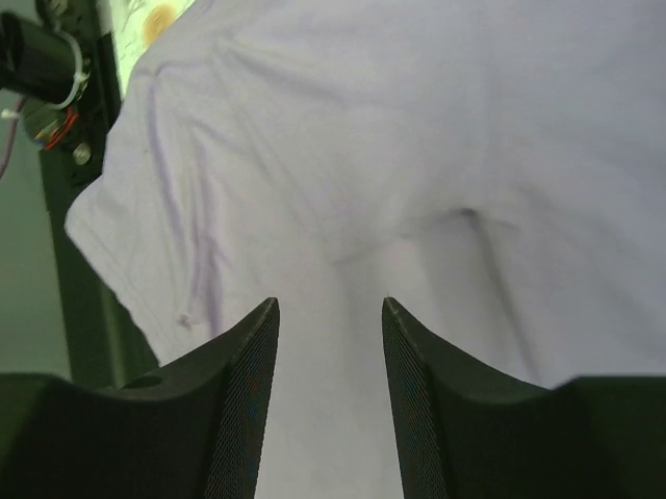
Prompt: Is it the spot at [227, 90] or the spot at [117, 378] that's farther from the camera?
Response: the spot at [117, 378]

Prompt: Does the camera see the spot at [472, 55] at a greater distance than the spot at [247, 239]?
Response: no

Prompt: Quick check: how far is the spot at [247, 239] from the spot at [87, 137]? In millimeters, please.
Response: around 206 mm

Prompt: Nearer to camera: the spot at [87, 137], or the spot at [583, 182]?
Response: the spot at [583, 182]

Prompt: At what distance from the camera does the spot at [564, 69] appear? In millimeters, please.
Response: around 207 mm

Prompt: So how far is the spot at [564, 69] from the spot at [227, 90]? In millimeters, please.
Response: around 222 mm

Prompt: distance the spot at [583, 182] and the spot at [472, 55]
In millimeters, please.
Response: around 92 mm

